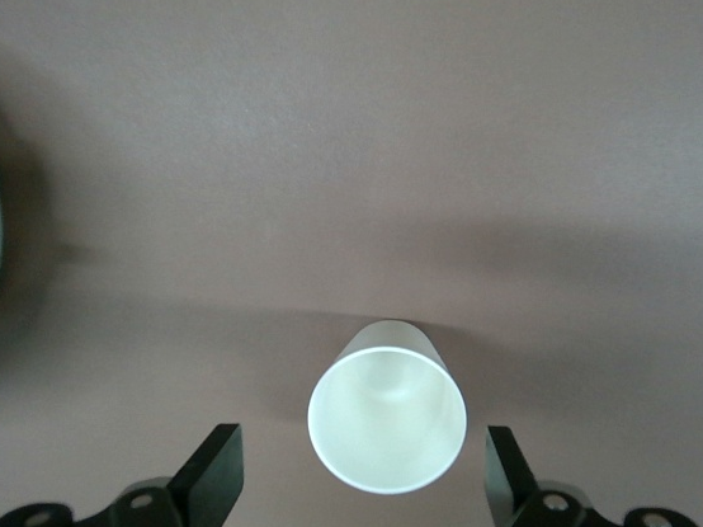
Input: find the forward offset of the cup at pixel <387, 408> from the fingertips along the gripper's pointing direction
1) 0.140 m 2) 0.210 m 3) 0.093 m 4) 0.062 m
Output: 1)
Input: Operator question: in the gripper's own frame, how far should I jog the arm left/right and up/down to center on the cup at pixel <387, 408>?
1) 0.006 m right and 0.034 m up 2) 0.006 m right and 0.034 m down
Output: 2)
